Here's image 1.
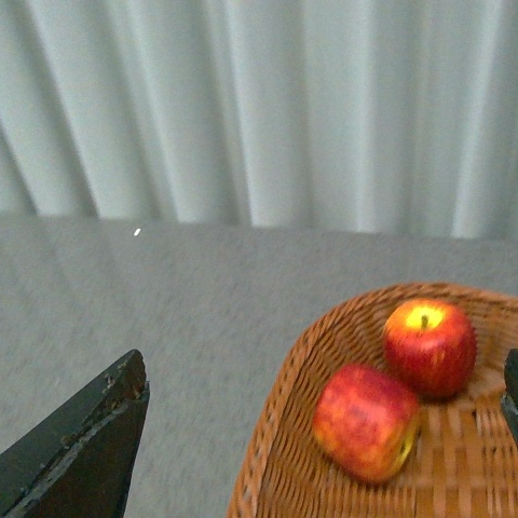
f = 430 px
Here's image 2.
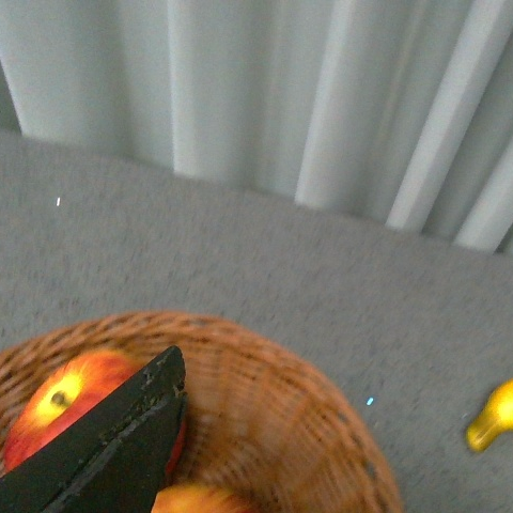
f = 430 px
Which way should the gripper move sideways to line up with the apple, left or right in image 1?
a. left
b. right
b
